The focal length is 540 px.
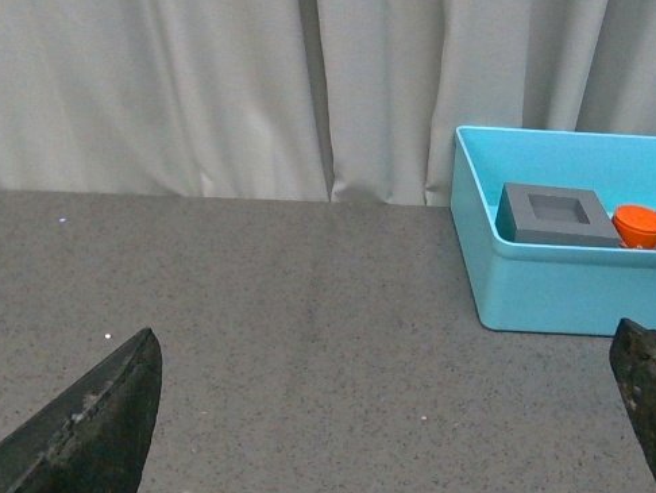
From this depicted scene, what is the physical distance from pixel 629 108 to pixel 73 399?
0.695 metres

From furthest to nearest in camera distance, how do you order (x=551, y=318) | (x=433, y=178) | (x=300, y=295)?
(x=433, y=178), (x=300, y=295), (x=551, y=318)

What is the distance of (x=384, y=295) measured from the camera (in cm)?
53.5

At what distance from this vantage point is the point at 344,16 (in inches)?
20.83

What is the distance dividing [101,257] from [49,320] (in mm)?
102

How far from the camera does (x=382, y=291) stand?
0.541 meters

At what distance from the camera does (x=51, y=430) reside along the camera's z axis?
72mm

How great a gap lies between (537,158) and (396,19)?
23.5 cm

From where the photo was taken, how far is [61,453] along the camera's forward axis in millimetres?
68

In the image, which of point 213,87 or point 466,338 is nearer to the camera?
point 466,338

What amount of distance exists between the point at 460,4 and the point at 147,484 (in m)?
0.502

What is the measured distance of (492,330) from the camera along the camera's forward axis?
19.56 inches

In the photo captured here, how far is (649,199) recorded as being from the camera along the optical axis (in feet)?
2.171

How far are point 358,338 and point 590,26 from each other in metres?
0.402

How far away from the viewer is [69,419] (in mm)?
73

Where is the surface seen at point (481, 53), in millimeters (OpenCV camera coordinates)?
(161, -203, 564)

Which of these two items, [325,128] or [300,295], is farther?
[325,128]

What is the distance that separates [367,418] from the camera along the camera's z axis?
0.413m

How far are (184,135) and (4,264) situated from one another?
0.783ft

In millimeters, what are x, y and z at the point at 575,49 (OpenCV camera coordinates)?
(265, -211, 571)

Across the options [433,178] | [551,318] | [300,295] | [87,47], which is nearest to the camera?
[551,318]

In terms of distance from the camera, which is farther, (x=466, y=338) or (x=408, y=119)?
(x=408, y=119)

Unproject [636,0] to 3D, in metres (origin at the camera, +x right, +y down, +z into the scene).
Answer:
(0.330, -0.263, 0.568)
